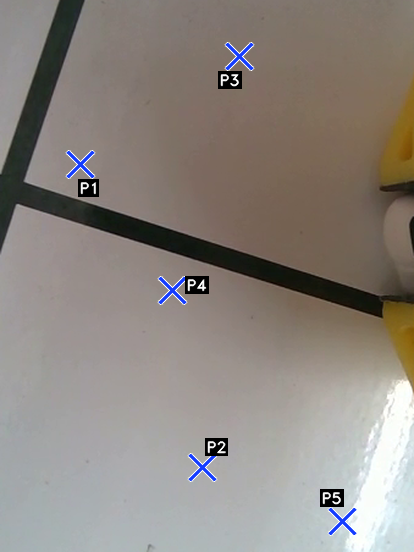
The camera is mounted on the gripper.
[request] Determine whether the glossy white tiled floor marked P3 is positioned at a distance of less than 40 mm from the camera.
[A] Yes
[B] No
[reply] [B]
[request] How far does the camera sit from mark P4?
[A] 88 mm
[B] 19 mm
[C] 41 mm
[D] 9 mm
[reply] [A]
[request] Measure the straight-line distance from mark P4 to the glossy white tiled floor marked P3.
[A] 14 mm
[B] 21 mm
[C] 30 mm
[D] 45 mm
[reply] [D]
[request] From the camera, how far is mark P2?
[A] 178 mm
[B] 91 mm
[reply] [B]
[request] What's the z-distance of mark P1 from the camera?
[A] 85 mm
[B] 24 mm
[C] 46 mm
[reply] [A]
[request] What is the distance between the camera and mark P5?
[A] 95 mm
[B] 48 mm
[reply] [A]
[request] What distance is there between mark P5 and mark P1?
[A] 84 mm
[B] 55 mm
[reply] [A]
